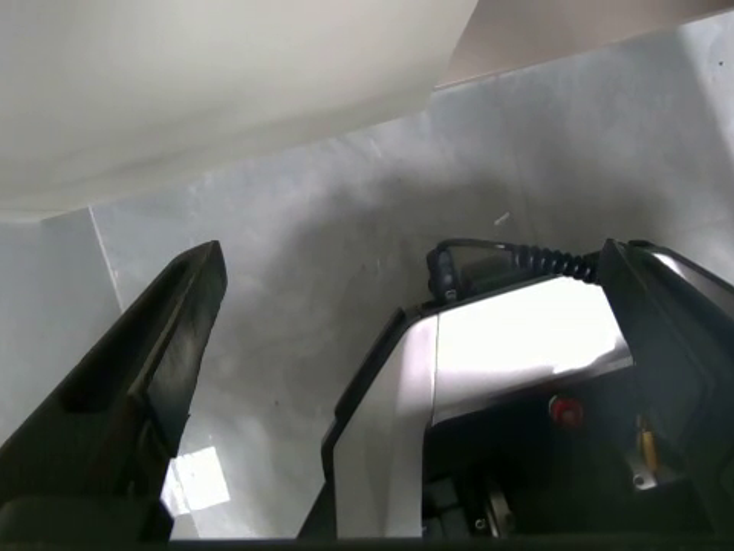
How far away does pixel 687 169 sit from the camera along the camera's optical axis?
2.127ft

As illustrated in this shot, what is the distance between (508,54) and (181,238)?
0.447 metres

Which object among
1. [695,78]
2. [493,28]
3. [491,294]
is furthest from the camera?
[695,78]

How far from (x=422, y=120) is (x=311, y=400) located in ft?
1.307

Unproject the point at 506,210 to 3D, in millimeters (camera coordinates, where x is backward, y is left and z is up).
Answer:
(-652, -184, 85)

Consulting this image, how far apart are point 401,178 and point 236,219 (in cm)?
21.9

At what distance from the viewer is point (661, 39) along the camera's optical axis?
627 mm

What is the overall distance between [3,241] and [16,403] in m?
0.160

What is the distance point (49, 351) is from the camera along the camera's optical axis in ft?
1.722

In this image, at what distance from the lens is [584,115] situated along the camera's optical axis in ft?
2.091

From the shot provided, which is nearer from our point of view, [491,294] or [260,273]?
[491,294]

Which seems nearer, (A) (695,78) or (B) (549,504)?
(B) (549,504)

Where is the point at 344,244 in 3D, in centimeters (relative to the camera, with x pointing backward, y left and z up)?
(-65.5, 2.8, 4.1)

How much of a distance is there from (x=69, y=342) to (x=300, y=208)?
0.306 meters

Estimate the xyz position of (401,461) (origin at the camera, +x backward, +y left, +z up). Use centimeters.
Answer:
(-44.6, -3.2, -16.7)

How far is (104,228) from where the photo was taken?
64.9 centimetres

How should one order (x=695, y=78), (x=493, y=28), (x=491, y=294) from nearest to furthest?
(x=491, y=294), (x=493, y=28), (x=695, y=78)

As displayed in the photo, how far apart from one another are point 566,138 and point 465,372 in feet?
1.235

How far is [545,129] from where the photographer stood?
63.9 centimetres

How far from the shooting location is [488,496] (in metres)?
0.497

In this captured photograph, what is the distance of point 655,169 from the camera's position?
25.51 inches

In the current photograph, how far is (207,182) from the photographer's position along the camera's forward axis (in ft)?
2.104

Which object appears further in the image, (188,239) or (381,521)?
(188,239)
